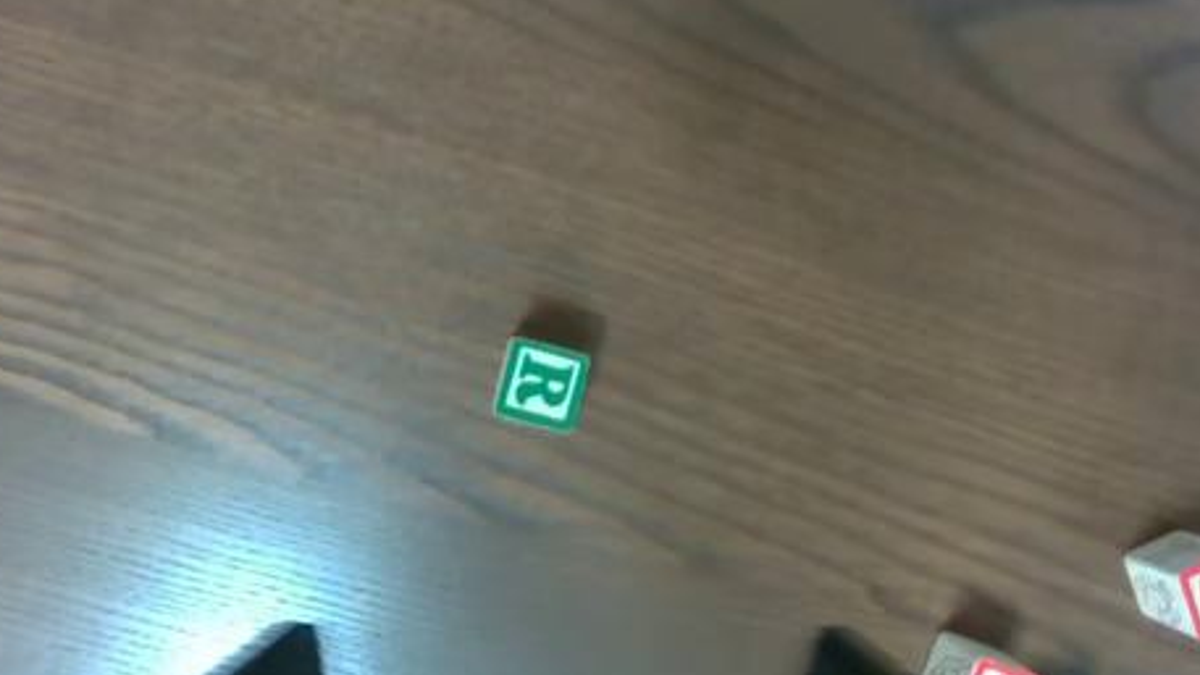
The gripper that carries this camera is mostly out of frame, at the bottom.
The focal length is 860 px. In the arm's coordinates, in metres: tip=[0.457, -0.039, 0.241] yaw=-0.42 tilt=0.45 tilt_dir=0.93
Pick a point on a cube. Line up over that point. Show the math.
Cube: pixel (1188, 568)
Going straight down, the gripper lands at: (486, 440)
Error right in the image ≈ 0.282 m
Error up in the image ≈ -0.049 m
Image right, in the arm's axes = (cos(yaw), sin(yaw)) = (cos(-0.42), sin(-0.42)) = (0.913, -0.408)
Image up, in the arm's axes = (-sin(yaw), cos(yaw)) = (0.408, 0.913)
Move = error right · image right + error up · image up = 0.282 · (0.913, -0.408) + (-0.049) · (0.408, 0.913) = (0.237, -0.160) m
Goal = tip + move = (0.457, -0.039) + (0.237, -0.160) = (0.694, -0.199) m
Distance to move = √(0.237² + (-0.160)²) = 0.286 m
Lined up before the move (within 0.02 m)? 0.286 ≥ 0.02, so no
